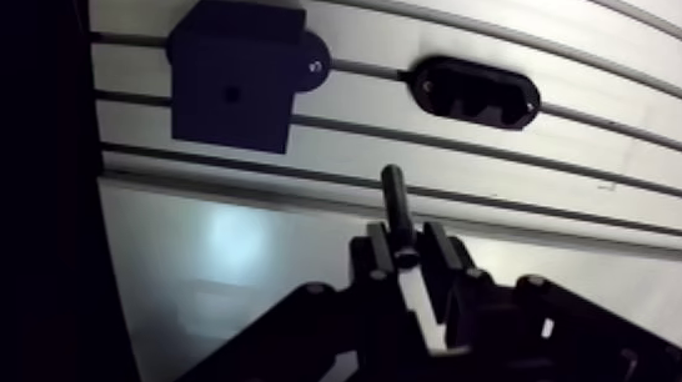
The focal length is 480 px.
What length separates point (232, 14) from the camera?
285mm

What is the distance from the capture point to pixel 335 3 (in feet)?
1.019

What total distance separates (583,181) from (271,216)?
28.5cm

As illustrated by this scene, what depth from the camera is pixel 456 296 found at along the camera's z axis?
0.132m

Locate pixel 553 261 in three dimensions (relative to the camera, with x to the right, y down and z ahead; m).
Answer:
(0.216, 0.071, 0.449)

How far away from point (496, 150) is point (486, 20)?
0.384 feet

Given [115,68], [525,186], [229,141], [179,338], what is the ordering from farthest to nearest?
[179,338], [525,186], [115,68], [229,141]

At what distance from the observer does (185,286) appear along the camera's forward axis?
462 mm

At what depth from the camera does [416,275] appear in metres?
0.457

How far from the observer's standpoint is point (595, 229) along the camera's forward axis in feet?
1.443

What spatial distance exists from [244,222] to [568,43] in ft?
1.006

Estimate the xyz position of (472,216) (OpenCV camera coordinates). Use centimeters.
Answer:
(12.0, 2.3, 42.7)

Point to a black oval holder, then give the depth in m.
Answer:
(475, 91), 0.329 m

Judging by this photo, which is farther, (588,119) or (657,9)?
(588,119)

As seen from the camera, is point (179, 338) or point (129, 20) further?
point (179, 338)

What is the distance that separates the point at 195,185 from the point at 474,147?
0.777ft

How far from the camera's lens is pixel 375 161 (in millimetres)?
389

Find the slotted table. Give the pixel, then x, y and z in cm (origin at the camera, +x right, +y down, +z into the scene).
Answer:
(617, 192), at (26.9, 0.1, 41.0)

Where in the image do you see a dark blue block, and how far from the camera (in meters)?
[232, 78], 0.269 meters

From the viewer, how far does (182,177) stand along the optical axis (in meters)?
0.396
